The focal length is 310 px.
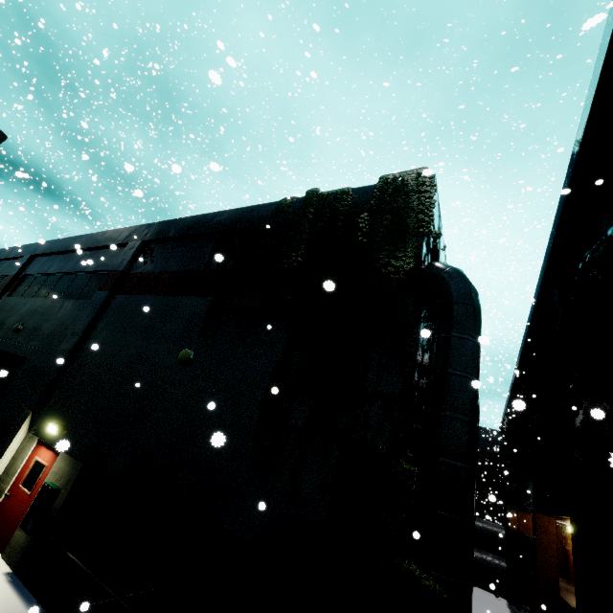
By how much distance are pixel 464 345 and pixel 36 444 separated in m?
12.1

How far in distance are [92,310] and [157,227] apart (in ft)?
13.2

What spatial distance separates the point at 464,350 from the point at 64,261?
1849 centimetres

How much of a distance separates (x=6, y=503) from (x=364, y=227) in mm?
12181

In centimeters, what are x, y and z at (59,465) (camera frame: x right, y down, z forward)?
(-656, 424, 816)

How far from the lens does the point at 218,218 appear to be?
1075 cm

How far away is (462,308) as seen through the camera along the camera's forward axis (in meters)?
6.77

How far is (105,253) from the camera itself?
45.9 ft

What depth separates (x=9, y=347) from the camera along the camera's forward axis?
13336mm

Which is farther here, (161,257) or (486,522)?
(486,522)

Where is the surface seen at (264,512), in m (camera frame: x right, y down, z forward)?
(-0.73, 3.59, 5.34)

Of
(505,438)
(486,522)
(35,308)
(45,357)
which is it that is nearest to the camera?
(45,357)

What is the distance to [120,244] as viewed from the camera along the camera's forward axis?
44.1ft

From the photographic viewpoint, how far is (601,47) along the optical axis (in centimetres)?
803

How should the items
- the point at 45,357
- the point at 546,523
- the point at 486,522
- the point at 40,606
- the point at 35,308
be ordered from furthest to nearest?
1. the point at 486,522
2. the point at 546,523
3. the point at 35,308
4. the point at 45,357
5. the point at 40,606

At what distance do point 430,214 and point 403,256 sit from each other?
1182 mm

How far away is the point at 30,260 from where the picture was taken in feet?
59.2

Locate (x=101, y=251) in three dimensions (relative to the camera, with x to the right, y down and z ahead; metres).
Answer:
(-9.61, -2.58, 14.34)

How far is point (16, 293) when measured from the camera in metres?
16.7

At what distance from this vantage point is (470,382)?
6.09 metres

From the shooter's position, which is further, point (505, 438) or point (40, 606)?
point (505, 438)

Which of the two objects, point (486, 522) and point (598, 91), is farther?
point (486, 522)

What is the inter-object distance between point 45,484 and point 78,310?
22.1ft
